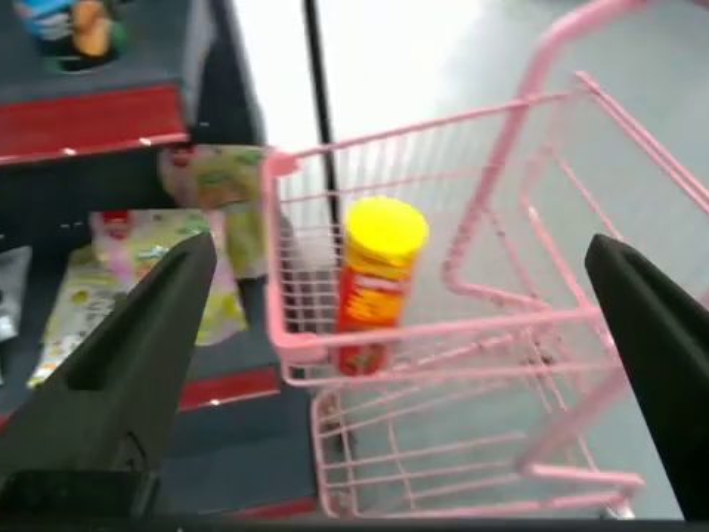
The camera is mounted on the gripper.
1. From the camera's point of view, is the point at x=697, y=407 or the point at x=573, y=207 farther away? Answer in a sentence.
Between the point at x=573, y=207 and the point at x=697, y=407, the greater distance from the camera belongs to the point at x=573, y=207.
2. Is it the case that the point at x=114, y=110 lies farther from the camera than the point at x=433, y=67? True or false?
false
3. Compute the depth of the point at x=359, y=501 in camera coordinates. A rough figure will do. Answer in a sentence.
The distance between the lens and the point at x=359, y=501 is 1.0 m.
